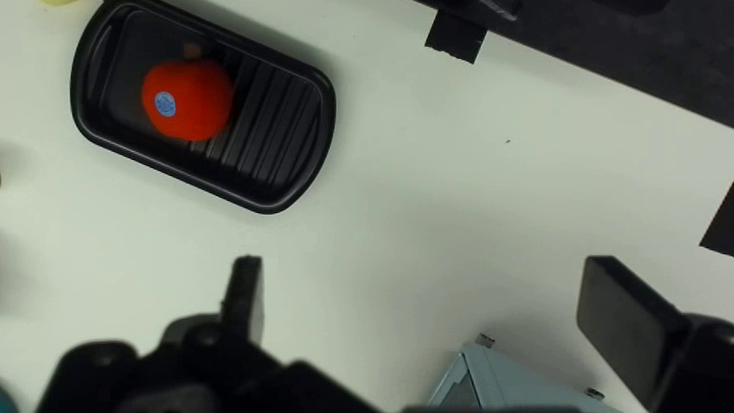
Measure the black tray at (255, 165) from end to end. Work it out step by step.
True size ≈ 25.5 cm
Endpoints: (77, 50), (324, 156)
Size in pixels = √((324 - 77)² + (156 - 50)²) = 269 px
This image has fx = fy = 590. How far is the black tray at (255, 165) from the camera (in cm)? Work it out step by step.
Depth = focal length × true size / size in pixels = 590 × 25.5 / 269 = 55.9 cm
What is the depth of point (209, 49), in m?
0.558
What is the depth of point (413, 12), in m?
0.548
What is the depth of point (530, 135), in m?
0.569
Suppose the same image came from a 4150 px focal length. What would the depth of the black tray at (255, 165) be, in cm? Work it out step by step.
Depth = focal length × true size / size in pixels = 4150 × 25.5 / 269 = 393.4 cm
